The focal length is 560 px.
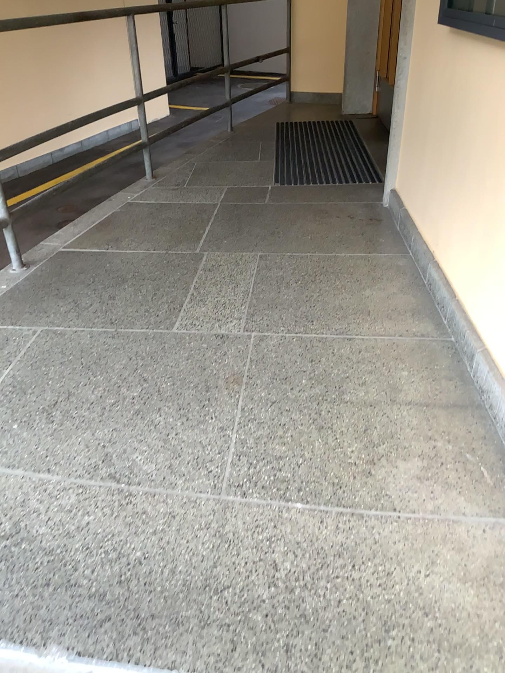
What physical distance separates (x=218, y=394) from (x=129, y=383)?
0.93 ft

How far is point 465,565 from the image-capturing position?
1.14 metres

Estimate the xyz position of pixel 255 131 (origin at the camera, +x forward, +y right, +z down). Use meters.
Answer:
(4.59, 0.03, -1.62)

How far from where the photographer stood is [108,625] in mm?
1061

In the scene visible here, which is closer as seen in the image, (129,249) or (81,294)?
(81,294)

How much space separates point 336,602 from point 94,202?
8.42 feet

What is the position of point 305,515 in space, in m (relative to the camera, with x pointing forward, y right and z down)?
(1.26, 0.12, 0.42)

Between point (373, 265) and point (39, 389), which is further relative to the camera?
point (373, 265)

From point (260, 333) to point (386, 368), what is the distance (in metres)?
0.45

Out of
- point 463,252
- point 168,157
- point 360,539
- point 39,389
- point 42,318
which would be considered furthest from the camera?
point 168,157

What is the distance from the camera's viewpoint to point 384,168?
11.6 ft

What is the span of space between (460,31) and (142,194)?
200 cm

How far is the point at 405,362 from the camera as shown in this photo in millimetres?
1752

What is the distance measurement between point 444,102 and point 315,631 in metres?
1.79

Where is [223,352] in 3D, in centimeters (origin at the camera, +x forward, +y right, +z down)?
(184, -9, 8)

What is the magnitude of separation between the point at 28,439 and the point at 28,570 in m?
0.42

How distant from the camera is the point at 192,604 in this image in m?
1.09

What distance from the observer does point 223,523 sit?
125 cm

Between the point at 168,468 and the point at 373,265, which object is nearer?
the point at 168,468

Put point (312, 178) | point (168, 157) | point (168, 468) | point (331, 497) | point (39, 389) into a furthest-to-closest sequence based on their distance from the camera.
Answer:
point (168, 157), point (312, 178), point (39, 389), point (168, 468), point (331, 497)

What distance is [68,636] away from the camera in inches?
41.1

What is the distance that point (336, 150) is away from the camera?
404 cm

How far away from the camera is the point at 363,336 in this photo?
1.89 m
